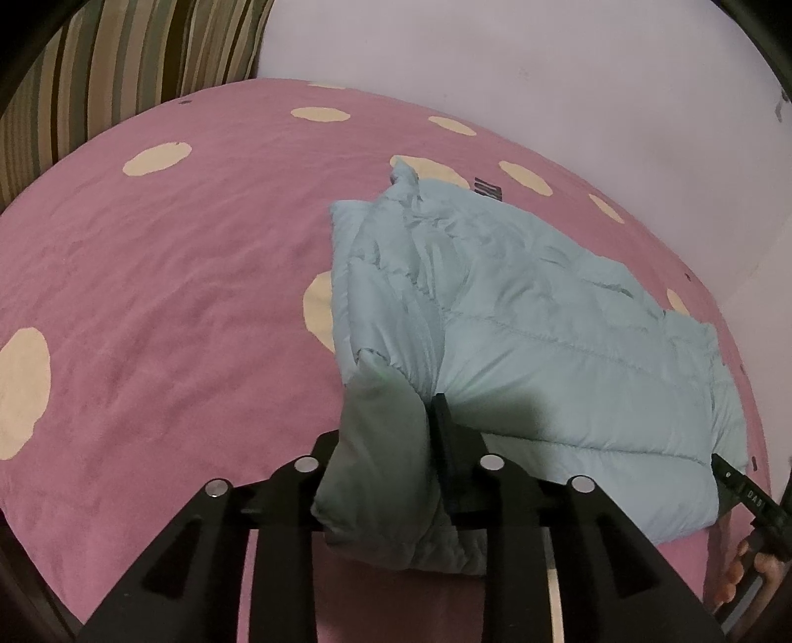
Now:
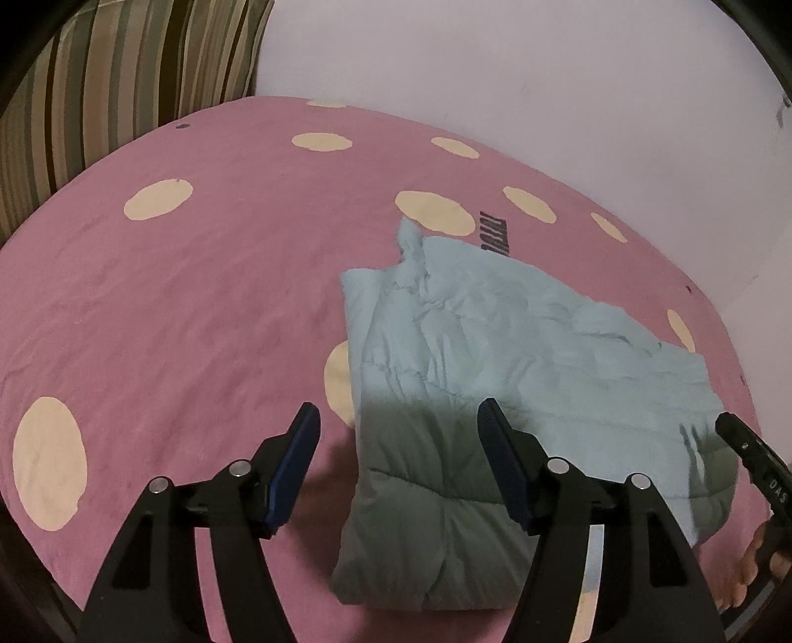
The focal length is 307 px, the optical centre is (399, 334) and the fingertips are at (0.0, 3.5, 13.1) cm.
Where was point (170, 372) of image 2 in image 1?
[141, 298]
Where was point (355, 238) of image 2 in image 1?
[346, 186]
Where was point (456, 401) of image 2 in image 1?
[445, 315]
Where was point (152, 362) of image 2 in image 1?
[125, 291]
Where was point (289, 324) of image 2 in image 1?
[268, 255]
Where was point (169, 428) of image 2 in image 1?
[130, 349]
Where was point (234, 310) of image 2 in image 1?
[212, 243]
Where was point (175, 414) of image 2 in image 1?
[138, 335]
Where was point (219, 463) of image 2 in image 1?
[176, 386]
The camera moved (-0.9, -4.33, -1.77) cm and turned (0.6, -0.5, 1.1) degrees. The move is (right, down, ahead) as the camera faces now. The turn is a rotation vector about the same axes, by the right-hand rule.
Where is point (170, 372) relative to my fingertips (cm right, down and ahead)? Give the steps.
Match in image 1: (141, 298)
Lens distortion: too large to triangulate
Depth ≈ 15.7 cm
Right of the camera ≈ -14.8 cm
Down from the camera ≈ 2.5 cm
Offset = (right, down, depth) - fingertips = (-14.8, 2.5, 15.7) - (0.0, 3.5, 13.1) = (-14.8, -1.0, 2.6) cm
Between the fingers? no
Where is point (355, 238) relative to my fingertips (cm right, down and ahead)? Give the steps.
Match in image 1: (346, 186)
Lens distortion: too large to triangulate
Depth ≈ 28.9 cm
Right of the camera ≈ -4.3 cm
Down from the camera ≈ -9.4 cm
Offset = (right, down, depth) - fingertips = (-4.3, -9.4, 28.9) - (0.0, 3.5, 13.1) = (-4.3, -12.9, 15.8) cm
Between the fingers? no
